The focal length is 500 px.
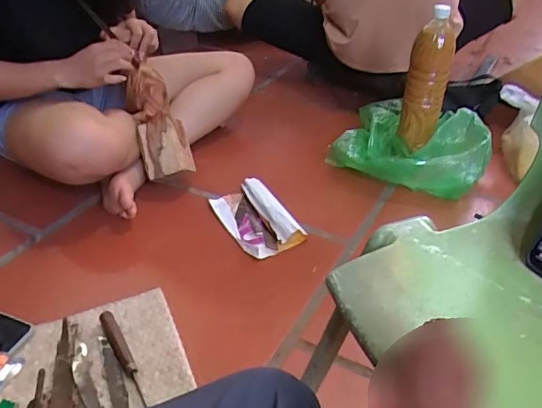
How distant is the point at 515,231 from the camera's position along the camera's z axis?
1.655 ft

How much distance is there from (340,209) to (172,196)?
1.132 ft

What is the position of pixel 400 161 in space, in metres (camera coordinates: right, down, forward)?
(0.251, -0.083, 0.962)

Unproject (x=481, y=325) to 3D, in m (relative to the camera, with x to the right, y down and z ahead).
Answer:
(0.170, 0.098, 0.402)

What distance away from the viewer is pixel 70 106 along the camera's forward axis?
0.85 meters

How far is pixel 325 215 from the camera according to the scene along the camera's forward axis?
3.431 feet

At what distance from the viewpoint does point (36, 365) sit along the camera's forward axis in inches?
26.49

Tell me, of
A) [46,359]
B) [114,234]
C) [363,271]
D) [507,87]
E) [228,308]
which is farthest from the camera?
[507,87]

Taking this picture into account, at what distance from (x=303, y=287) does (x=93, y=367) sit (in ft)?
1.08

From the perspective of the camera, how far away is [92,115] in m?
0.84

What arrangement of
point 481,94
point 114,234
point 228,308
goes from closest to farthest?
point 228,308, point 114,234, point 481,94

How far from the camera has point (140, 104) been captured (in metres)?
1.01

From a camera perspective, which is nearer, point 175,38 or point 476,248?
point 476,248

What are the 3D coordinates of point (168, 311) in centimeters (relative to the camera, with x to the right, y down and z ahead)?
(-15.3, 16.1, 74.4)

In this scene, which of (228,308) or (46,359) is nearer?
(46,359)

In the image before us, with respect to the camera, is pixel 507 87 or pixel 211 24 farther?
pixel 211 24

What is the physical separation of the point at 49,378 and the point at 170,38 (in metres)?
1.21

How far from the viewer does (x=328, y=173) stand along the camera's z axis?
3.449 feet

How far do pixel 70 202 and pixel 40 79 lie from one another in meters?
0.25

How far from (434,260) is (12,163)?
3.190ft

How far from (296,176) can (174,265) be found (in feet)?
1.13

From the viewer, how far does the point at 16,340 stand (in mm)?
693

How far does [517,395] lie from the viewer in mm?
347
